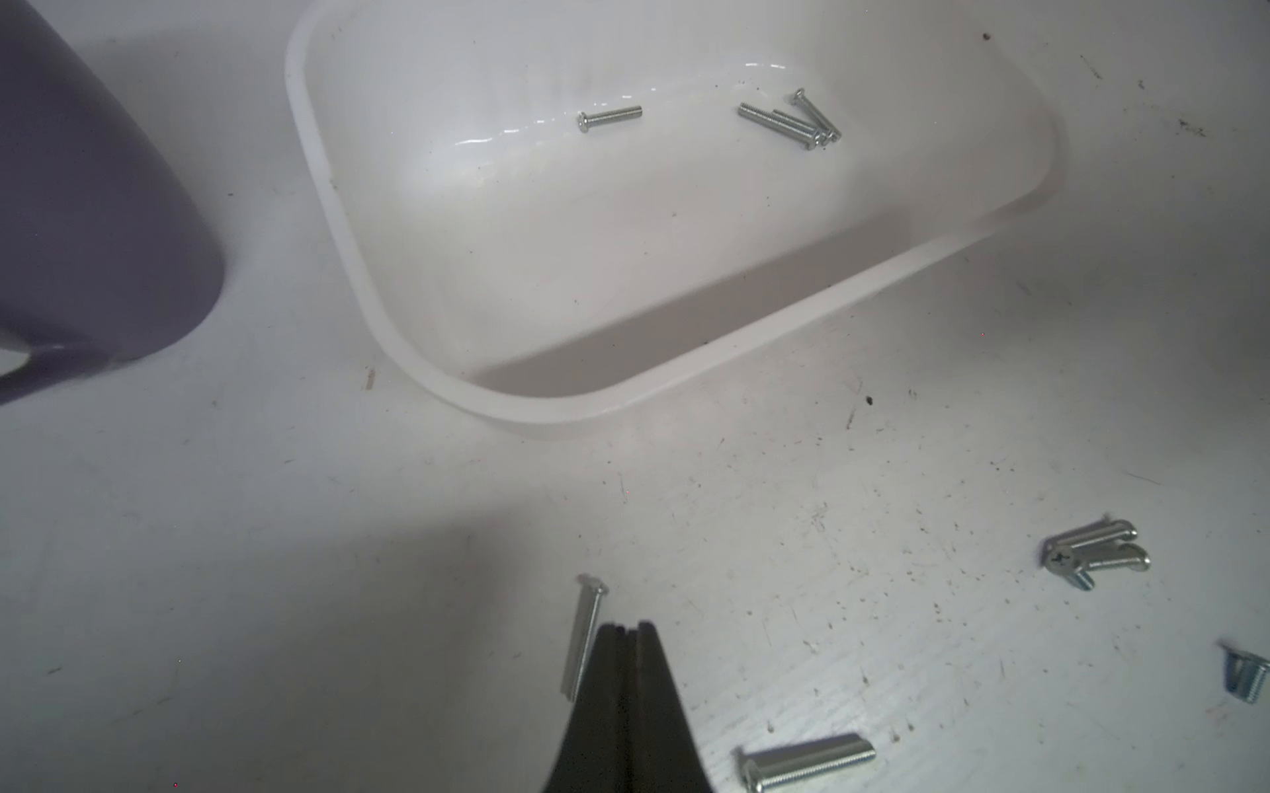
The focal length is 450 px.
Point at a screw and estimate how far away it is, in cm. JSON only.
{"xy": [624, 113], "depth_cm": 21.7}
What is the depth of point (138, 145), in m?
0.13
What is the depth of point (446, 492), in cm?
15.7
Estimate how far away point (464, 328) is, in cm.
17.6
